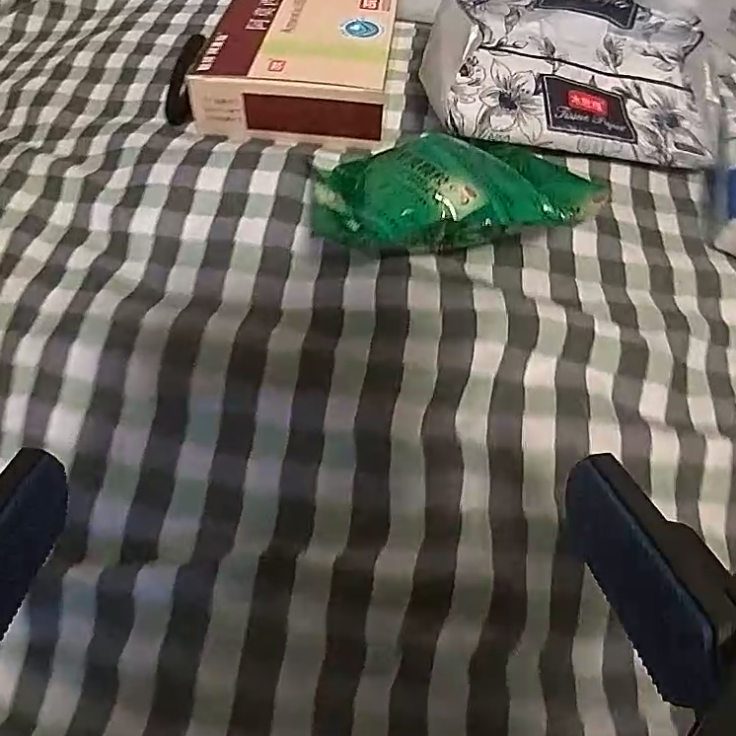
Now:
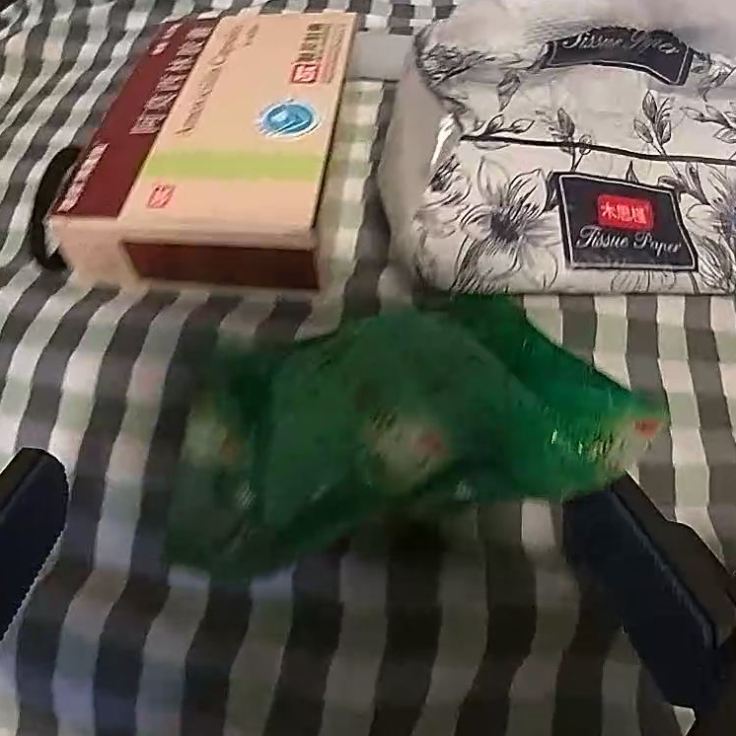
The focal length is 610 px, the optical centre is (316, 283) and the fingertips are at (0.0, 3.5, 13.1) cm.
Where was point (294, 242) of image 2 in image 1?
[370, 98]
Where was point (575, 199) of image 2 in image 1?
[554, 90]
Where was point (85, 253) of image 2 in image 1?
[208, 105]
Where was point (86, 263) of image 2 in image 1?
[206, 115]
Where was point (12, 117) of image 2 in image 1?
[116, 25]
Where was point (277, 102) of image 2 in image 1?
[352, 18]
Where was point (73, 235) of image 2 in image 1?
[205, 89]
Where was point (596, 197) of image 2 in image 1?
[568, 91]
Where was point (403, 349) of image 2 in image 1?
[451, 152]
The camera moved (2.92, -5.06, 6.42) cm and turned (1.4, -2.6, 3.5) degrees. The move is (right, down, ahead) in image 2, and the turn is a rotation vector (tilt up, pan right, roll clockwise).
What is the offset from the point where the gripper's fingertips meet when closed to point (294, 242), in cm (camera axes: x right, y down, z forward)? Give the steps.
In image 1: (370, 98)
Lens distortion: too large to triangulate
Estimated depth ≈ 14.1 cm
Right of the camera = (x - centre x) × depth / focal length = (294 - 316) × 14.1 / 610 = -0.5 cm
Down from the camera = (y - centre y) × depth / focal length = (242 - 283) × 14.1 / 610 = -0.9 cm
Offset = (right, down, depth) - fingertips = (-0.5, -0.9, 14.1) - (0.0, 3.5, 13.1) = (-0.5, -4.4, 1.0) cm
Would closing now pinch that exact spot? no
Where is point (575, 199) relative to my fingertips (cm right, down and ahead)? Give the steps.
In image 1: (554, 90)
Lens distortion: too large to triangulate
Estimated depth ≈ 13.8 cm
Right of the camera ≈ 6.3 cm
Down from the camera ≈ -2.0 cm
Offset = (right, down, depth) - fingertips = (6.3, -2.0, 13.8) - (0.0, 3.5, 13.1) = (6.3, -5.5, 0.7) cm
Would closing now pinch that exact spot? no
